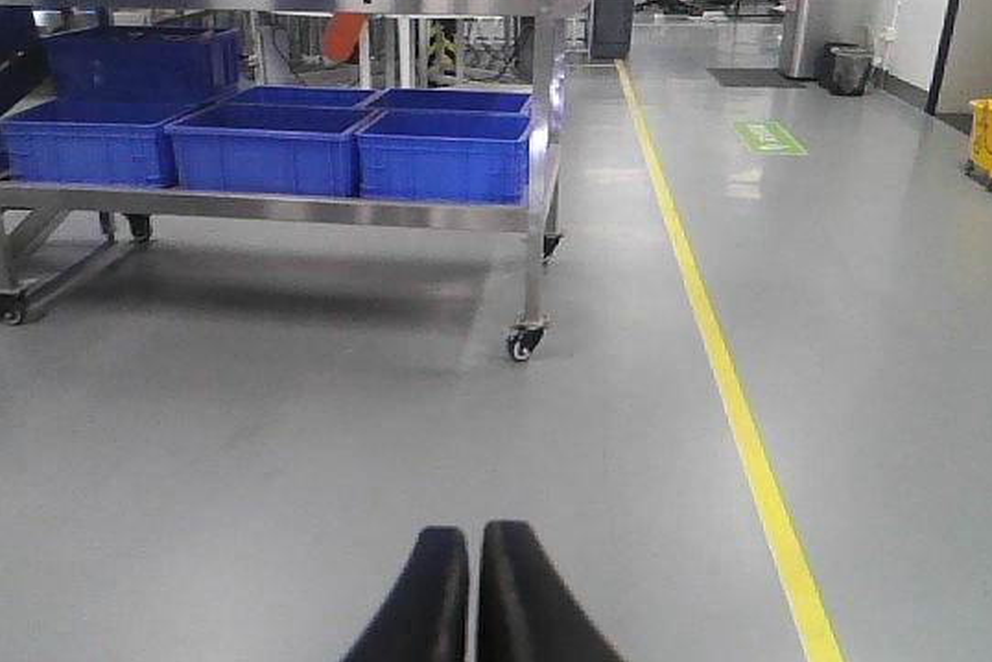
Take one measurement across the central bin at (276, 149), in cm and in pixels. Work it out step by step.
Real size ≈ 43.7 cm
Opposite edges: (173, 145), (355, 153)
Size in the image = √((355 − 173)² + (153 − 145)²) = 182 px
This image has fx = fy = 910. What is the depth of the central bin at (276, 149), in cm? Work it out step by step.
Distance from the camera = focal length × real size ÷ size in the image = 910 × 43.7 ÷ 182 = 218.5 cm
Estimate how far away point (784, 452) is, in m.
1.871
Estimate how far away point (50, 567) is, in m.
1.503
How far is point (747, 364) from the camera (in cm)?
226.4
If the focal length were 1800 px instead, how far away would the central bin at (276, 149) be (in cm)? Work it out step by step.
Distance from the camera = focal length × real size ÷ size in the image = 1800 × 43.7 ÷ 182 = 432.2 cm
